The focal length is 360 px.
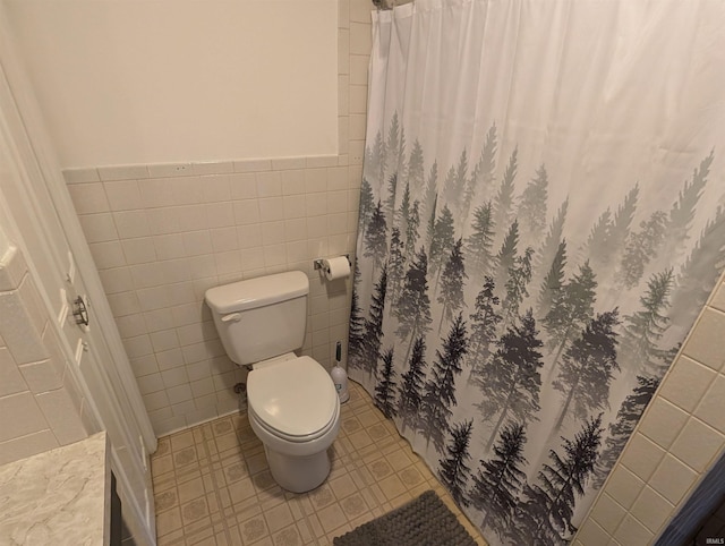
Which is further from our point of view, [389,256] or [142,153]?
[389,256]

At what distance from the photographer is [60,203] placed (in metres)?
1.06

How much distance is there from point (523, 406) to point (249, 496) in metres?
1.16

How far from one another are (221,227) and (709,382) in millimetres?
1493

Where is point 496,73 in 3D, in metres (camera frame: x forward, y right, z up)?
(1.01, 0.37, 0.55)

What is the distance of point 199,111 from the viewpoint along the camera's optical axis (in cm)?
128

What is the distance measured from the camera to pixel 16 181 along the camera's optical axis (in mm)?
765

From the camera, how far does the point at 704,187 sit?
0.68 m

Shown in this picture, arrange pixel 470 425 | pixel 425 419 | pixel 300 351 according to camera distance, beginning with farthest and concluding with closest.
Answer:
pixel 300 351, pixel 425 419, pixel 470 425

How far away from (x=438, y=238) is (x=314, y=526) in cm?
121

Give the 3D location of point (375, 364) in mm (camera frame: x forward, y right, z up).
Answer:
(1932, 69, -484)

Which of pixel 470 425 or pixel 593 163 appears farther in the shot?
pixel 470 425

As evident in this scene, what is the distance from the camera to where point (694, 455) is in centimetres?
70

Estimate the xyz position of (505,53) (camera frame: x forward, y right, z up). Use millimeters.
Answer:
(971, 383, 585)

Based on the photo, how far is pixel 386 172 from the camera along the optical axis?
1519mm

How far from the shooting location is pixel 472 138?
1.11 m

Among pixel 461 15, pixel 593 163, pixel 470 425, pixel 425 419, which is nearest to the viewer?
pixel 593 163

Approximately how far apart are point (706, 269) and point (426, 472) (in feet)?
4.40

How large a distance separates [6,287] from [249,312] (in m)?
0.90

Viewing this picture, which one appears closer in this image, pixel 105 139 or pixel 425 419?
pixel 105 139

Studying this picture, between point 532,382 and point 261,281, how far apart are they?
3.59 ft

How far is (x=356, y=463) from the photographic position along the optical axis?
1649mm

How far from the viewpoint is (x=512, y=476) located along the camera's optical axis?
122cm
